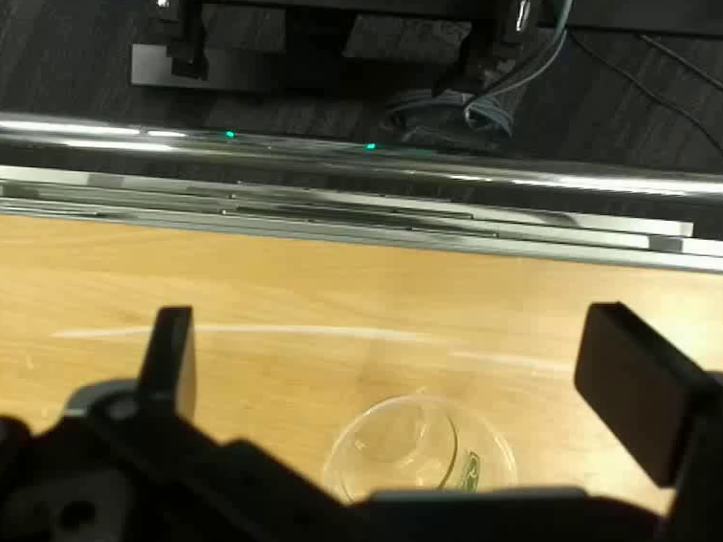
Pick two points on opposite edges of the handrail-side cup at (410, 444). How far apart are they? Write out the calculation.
Real span ≈ 11.0 cm
Opposite edges: (330, 451), (502, 437)
Span in pixels = √((502 - 330)² + (451 - 437)²) = 173 px
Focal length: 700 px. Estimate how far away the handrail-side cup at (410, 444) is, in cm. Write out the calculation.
Distance from the camera = focal length × real span / span in pixels = 700 × 11.0 / 173 = 44.5 cm
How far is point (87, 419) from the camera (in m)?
0.11
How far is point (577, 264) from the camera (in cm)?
43.2
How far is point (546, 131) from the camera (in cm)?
121.1
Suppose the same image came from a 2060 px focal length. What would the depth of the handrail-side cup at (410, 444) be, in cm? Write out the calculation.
Distance from the camera = focal length × real span / span in pixels = 2060 × 11.0 / 173 = 131.0 cm
